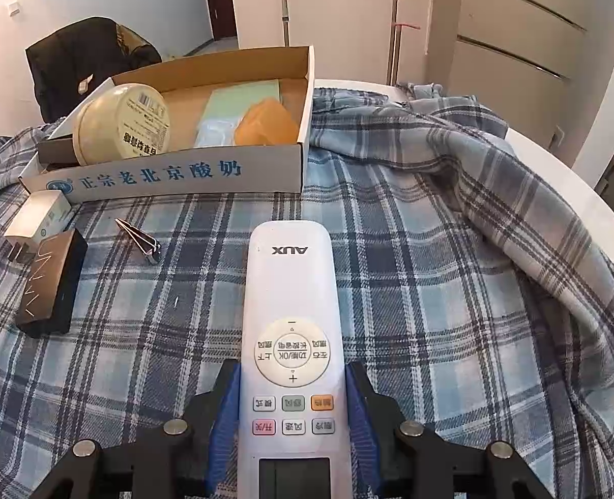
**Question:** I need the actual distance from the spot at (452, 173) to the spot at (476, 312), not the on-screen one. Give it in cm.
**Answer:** About 9.1 cm.

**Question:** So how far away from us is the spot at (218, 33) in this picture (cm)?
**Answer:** It's about 332.4 cm away.

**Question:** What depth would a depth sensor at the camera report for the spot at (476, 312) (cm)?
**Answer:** Maybe 14.0 cm.

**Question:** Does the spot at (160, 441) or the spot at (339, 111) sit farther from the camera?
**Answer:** It would be the spot at (339, 111).

